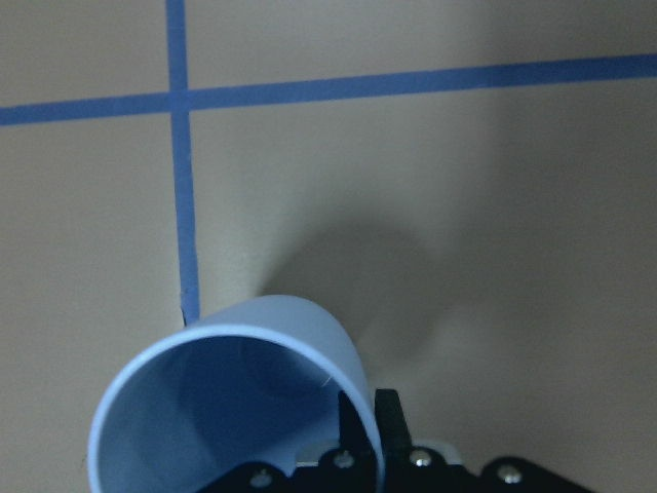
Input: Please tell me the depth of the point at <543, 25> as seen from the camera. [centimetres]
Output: About 21.3 cm from the camera.
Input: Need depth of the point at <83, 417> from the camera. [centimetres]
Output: Depth: 24.7 cm.
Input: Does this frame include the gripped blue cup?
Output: Yes.
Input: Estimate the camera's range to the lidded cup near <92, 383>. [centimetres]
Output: I can't find the lidded cup in this picture.
